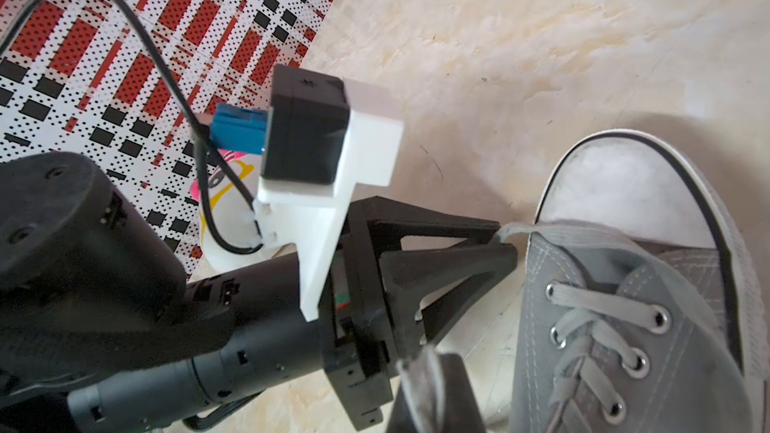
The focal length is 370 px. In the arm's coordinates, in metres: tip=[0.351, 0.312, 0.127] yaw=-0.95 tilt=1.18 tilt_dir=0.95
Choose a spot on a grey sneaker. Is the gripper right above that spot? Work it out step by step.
Grey sneaker: at (642, 341)
Spot straight below the gripper: (550, 407)
Offset right in the picture ~ 0.039 m
Offset up in the picture ~ 0.019 m
Picture right, in the arm's axes = (cos(yaw), sin(yaw)) = (cos(-0.95), sin(-0.95)) = (0.582, -0.813)
Picture up, in the arm's axes = (-sin(yaw), cos(yaw)) = (0.813, 0.582)
Move = offset right * picture right + offset up * picture up = 0.039 * (0.582, -0.813) + 0.019 * (0.813, 0.582) = (0.038, -0.021) m
Goal = tip + move = (0.351, 0.312) + (0.038, -0.021) = (0.389, 0.291) m
Distance to move = sqrt(0.038**2 + (-0.021)**2) = 0.043 m
Lined up (within 0.02 m)? 0.043 >= 0.02, so no
